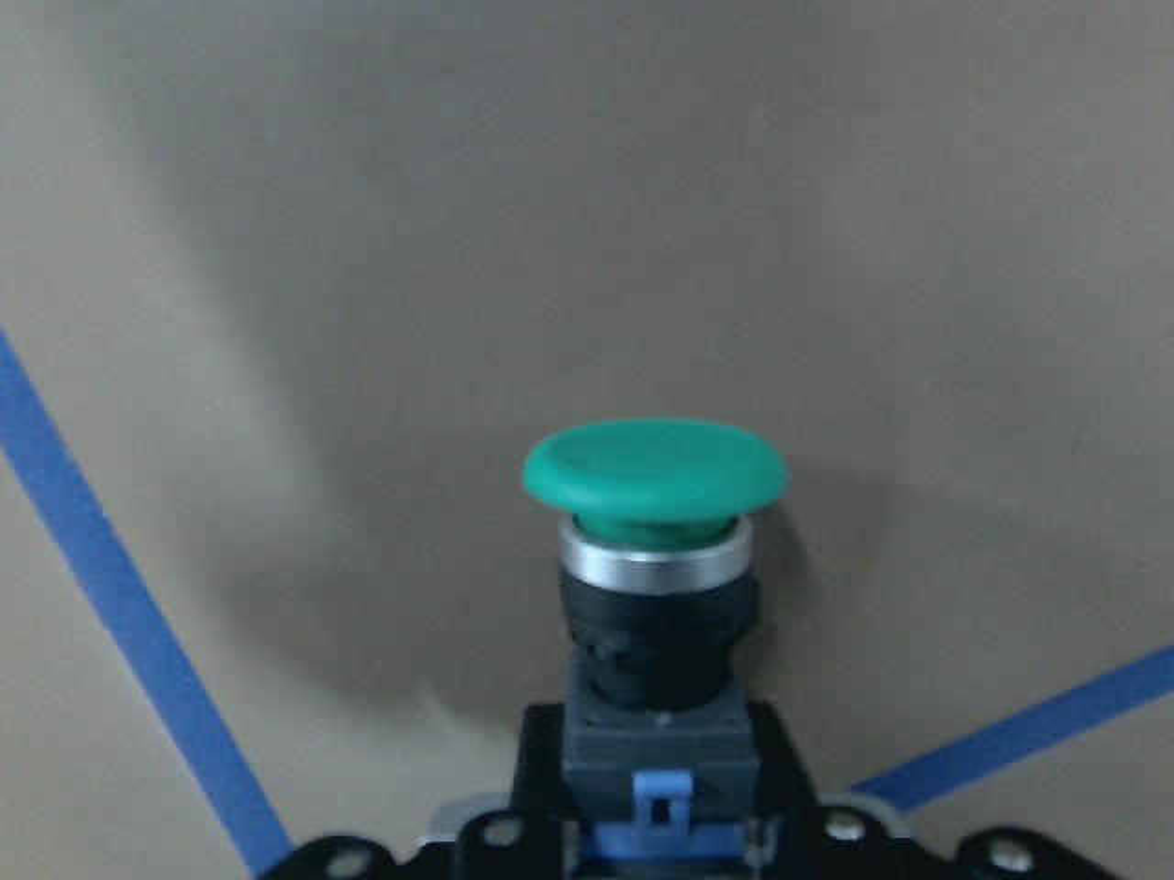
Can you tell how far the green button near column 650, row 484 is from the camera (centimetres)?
12
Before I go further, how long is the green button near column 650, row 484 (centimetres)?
4
